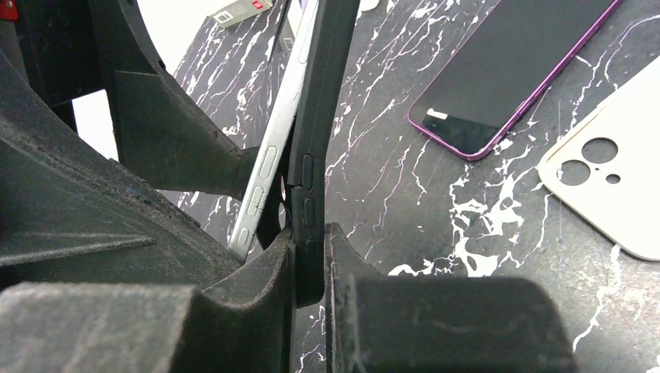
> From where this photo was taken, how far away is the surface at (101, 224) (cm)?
Close to 9.8 cm.
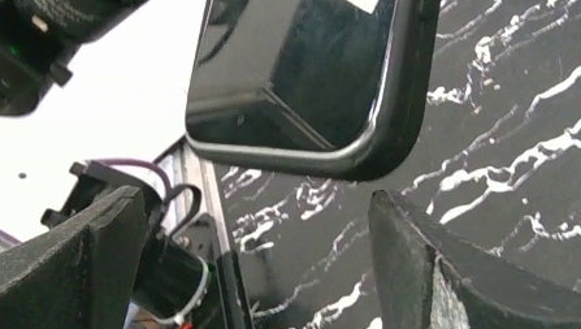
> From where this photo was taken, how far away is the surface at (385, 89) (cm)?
Close to 10.6 cm.
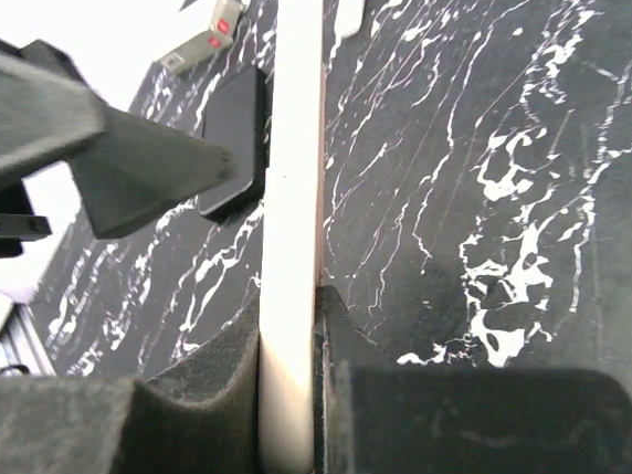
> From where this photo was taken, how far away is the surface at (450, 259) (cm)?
Close to 25.9 cm.
